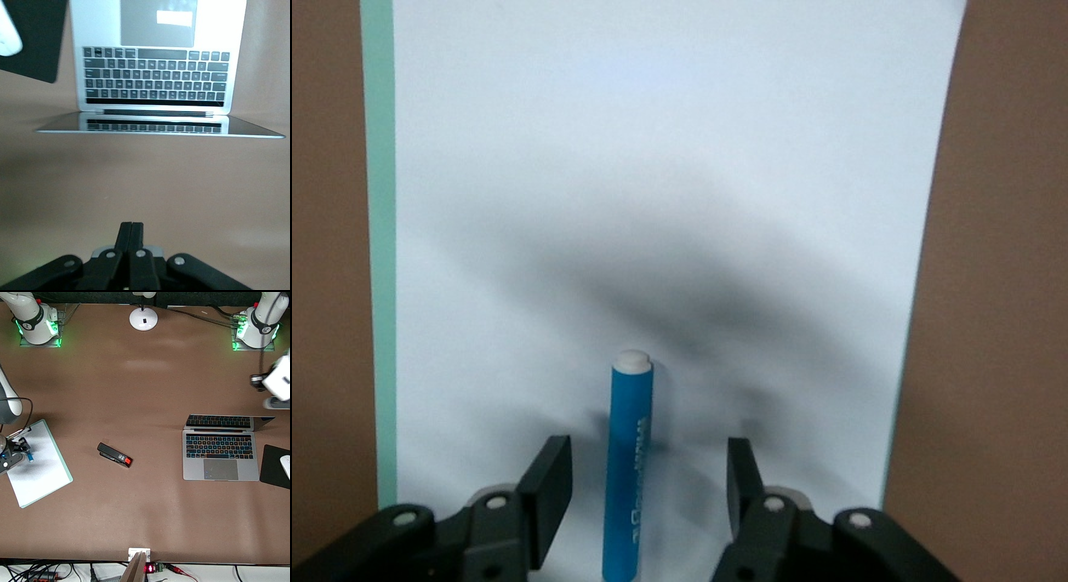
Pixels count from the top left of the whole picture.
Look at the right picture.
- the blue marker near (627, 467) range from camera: 18.9 centimeters
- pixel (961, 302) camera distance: 18.3 centimeters
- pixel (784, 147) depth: 17.7 centimeters
